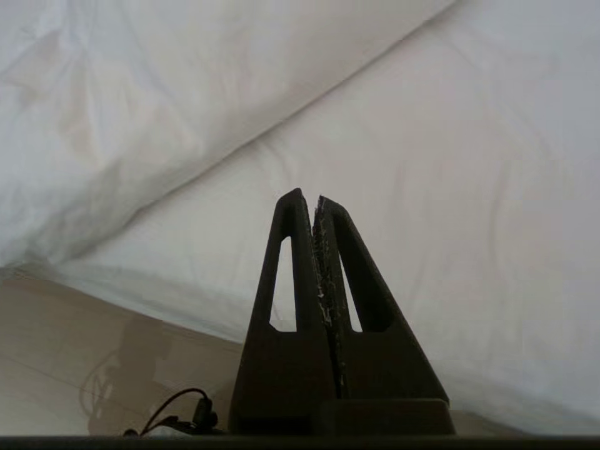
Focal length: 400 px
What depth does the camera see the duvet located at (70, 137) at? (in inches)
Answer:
About 13.5 in
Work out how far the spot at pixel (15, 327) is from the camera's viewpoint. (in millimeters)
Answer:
About 1183 mm
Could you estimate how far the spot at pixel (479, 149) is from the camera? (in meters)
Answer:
About 0.317 m
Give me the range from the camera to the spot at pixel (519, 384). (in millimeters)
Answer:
About 280 mm
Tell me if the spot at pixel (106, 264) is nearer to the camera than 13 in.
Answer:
No
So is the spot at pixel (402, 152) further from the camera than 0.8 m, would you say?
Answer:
No
